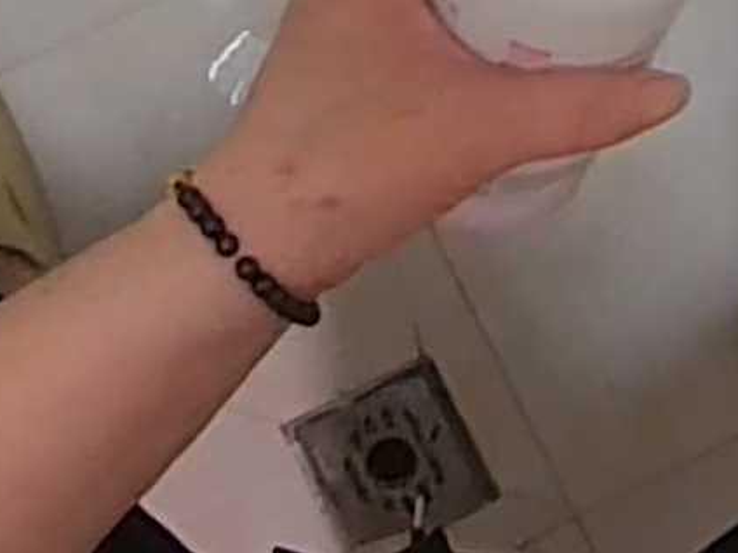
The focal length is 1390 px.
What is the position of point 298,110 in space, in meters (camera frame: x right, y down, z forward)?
(-0.017, -0.040, 0.335)

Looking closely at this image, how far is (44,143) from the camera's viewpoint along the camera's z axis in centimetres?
82.0

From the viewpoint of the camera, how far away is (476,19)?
1.105 ft

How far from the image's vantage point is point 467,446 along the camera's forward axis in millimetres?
859

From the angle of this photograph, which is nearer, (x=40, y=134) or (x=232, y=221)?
(x=232, y=221)

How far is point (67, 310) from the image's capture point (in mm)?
339

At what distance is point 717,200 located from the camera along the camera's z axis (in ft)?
2.77

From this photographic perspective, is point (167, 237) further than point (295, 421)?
No

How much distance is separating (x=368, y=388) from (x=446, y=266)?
0.289ft

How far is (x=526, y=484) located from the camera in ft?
2.82

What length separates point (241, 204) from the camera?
333 mm

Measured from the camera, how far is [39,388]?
1.101ft

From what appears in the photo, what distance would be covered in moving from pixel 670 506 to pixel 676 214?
6.98 inches

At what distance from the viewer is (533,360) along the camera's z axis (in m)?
0.86

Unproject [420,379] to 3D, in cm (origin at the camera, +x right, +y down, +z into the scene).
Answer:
(3.2, 6.3, 85.4)

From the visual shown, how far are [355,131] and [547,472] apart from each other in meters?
0.57

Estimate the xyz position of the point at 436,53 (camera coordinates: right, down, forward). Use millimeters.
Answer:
(16, -55, 339)

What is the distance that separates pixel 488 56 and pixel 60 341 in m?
0.12

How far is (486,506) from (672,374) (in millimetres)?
140

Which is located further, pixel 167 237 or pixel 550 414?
pixel 550 414

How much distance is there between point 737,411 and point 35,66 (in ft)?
1.54
